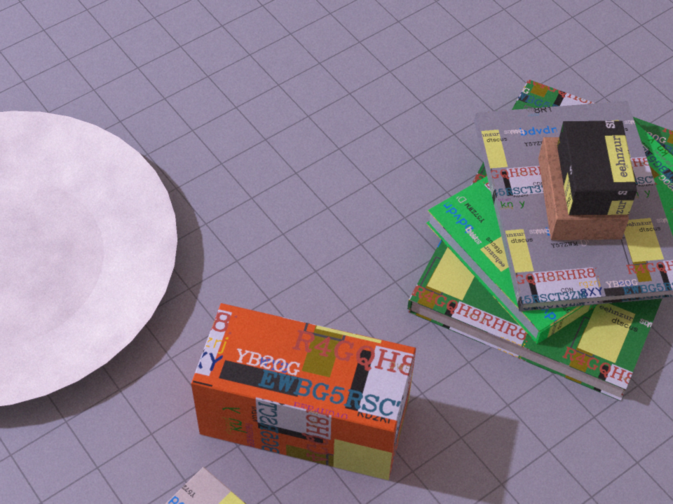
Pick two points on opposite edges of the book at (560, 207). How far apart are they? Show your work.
Real size ~ 12.2 cm
Opposite edges: (498, 223), (655, 185)
Size in pixels = sqrt((655 - 498)**2 + (223 - 185)**2) = 162 px
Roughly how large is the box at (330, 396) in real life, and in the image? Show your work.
Real size ~ 13.3 cm
Opposite edges: (198, 364), (404, 414)
Size in pixels = sqrt((404 - 198)**2 + (414 - 364)**2) = 212 px
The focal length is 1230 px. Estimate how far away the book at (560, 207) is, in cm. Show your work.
Depth = focal length * real size / size in pixels = 1230 * 12.2 / 162 = 92.6 cm
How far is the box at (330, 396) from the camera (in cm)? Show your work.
Depth = focal length * real size / size in pixels = 1230 * 13.3 / 212 = 77.2 cm
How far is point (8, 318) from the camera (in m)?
0.869
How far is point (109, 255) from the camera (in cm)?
90.0
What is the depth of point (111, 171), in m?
0.934
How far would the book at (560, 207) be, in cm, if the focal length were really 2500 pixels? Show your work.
Depth = focal length * real size / size in pixels = 2500 * 12.2 / 162 = 188.3 cm
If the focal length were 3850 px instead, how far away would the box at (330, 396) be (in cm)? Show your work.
Depth = focal length * real size / size in pixels = 3850 * 13.3 / 212 = 241.5 cm
